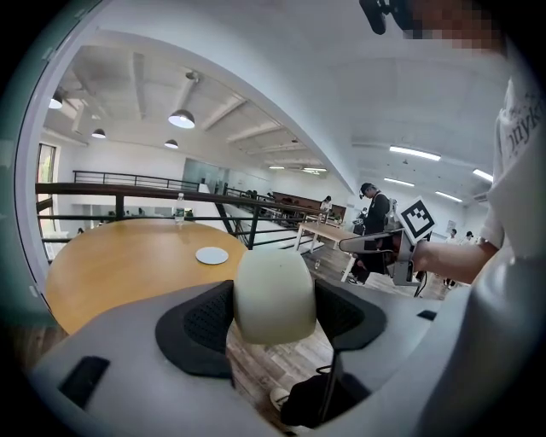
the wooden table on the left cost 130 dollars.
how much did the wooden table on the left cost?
it cost 130 dollars.
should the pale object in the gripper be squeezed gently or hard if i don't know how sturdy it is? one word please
gently
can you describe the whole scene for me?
a gripper is holding a pale, rounded object in a bright, white-walled indoor space with hanging lamps and dark railings. to the left is a wooden table with a bottle and a flat white disc on it. on the right, someone close by is holding a device with a black-and-white marker, and more people are in the background.
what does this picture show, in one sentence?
it's a wide-angle view from a gripper holding a pale, rounded item near a wooden table in a big, bright room with people in it.
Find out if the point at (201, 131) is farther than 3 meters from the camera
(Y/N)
Y
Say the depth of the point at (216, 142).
6.22 meters
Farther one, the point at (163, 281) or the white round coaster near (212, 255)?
The white round coaster near (212, 255)
